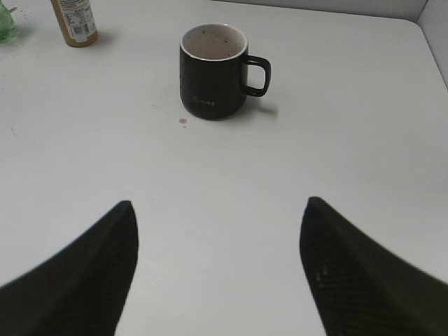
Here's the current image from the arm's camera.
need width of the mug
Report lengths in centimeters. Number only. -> 11.0
